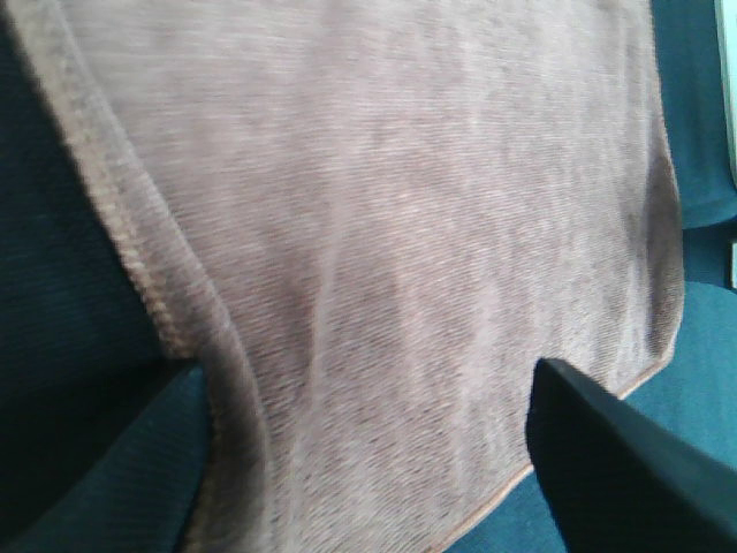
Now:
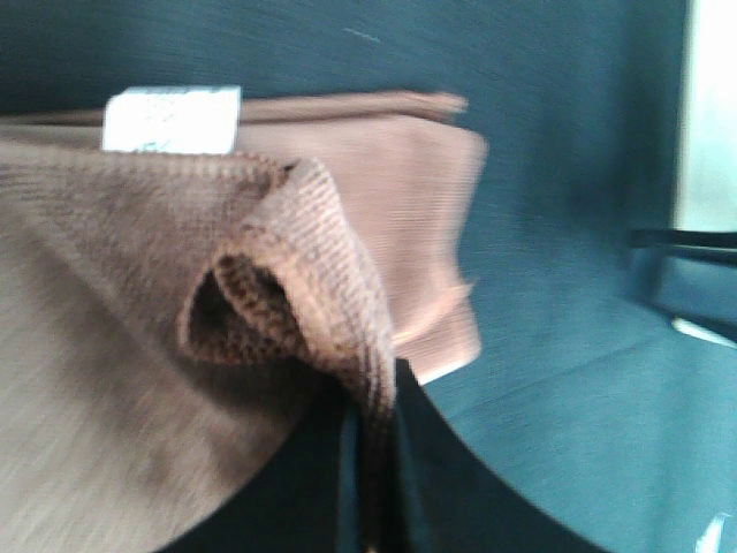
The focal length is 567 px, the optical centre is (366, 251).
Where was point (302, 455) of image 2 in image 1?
on the gripper
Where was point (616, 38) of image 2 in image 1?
out of view
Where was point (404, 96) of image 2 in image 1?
out of view
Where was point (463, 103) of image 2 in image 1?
out of view
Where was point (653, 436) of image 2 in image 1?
out of view
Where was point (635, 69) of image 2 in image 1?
out of view
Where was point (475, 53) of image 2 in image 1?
out of view
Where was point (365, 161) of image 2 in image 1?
out of view
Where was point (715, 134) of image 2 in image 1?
out of view
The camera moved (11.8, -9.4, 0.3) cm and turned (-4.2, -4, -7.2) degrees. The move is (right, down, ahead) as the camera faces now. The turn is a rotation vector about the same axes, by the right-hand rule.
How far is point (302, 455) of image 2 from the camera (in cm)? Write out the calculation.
Same point in image 1: it moves with the camera, so can't triangulate
Depth by eye ≈ 8.1 cm
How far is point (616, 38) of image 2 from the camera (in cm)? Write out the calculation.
Same point in image 1: out of view, so can't triangulate
Depth by eye ≈ 34.7 cm
